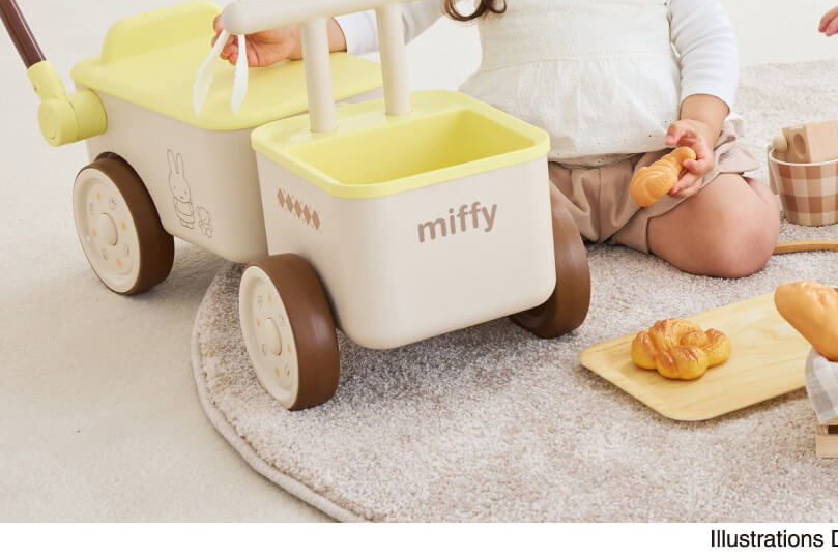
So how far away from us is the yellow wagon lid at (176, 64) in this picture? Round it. 7 feet.
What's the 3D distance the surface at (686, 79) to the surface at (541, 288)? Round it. Around 1 foot.
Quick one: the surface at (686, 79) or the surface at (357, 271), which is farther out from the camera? The surface at (686, 79) is more distant.
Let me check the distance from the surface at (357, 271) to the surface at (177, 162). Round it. The distance is about 1 foot.
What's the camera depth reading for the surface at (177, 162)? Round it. The camera is 7 feet from the surface at (177, 162).
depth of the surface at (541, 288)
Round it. Its depth is about 7 feet.
